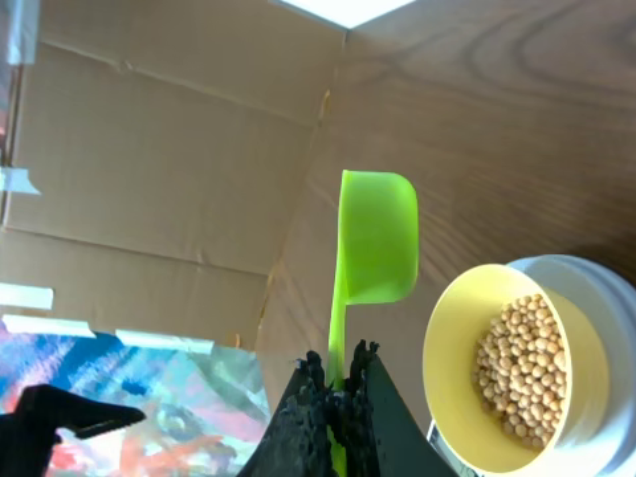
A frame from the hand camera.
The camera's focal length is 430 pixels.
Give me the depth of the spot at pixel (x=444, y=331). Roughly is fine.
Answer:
Seen from the camera, the spot at pixel (x=444, y=331) lies at a depth of 0.30 metres.
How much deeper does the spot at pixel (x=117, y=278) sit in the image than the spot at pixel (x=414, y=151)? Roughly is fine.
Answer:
Subtracting the depth of the spot at pixel (x=414, y=151) from that of the spot at pixel (x=117, y=278) gives 0.43 metres.
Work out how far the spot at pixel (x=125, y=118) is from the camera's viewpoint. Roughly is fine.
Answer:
The estimated depth of the spot at pixel (x=125, y=118) from the camera is 0.88 metres.
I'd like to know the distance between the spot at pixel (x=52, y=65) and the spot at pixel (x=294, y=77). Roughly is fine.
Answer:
Measured in 3D, the distance from the spot at pixel (x=52, y=65) to the spot at pixel (x=294, y=77) is 0.47 metres.
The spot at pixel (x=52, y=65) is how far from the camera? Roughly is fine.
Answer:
From where the picture was taken, the spot at pixel (x=52, y=65) is about 0.83 metres away.
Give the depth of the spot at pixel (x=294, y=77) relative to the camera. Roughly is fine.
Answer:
Seen from the camera, the spot at pixel (x=294, y=77) lies at a depth of 0.93 metres.
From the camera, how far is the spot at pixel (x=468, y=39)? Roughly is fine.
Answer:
The camera is separated from the spot at pixel (x=468, y=39) by 0.49 metres.
